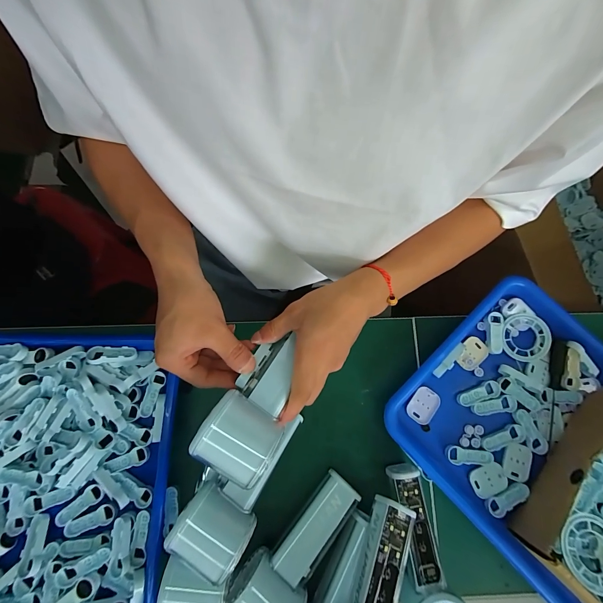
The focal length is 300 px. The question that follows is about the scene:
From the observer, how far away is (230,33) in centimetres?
15.8

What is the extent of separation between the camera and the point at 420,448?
0.332 m

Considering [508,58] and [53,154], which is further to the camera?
[53,154]

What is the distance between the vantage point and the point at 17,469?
30.8cm

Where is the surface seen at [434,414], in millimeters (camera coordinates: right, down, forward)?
(155, 132, 351)

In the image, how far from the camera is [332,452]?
1.113 feet

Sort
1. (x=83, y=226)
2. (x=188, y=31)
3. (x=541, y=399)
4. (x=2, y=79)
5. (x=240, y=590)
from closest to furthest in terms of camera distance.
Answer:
(x=188, y=31), (x=240, y=590), (x=541, y=399), (x=83, y=226), (x=2, y=79)

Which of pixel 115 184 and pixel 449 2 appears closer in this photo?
pixel 449 2

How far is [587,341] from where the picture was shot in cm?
34.2

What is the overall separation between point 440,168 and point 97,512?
448 mm

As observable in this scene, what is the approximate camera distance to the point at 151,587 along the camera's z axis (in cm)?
28.3

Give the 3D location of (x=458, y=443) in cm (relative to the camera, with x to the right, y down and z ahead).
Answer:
(17.9, 16.1, 34.1)

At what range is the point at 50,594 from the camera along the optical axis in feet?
0.960

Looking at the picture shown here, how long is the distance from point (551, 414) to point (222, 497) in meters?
0.369

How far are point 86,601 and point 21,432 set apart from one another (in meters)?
0.173

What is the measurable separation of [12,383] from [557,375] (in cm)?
61.4

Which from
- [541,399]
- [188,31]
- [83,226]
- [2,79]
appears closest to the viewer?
[188,31]

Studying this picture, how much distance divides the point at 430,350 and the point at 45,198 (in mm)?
856

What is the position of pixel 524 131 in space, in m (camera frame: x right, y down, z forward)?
(0.125, -0.095, 0.169)

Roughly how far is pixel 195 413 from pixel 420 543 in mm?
273

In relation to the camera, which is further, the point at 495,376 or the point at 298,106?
the point at 495,376

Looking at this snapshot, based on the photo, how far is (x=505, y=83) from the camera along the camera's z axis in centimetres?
14.9

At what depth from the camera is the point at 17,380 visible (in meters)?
0.323
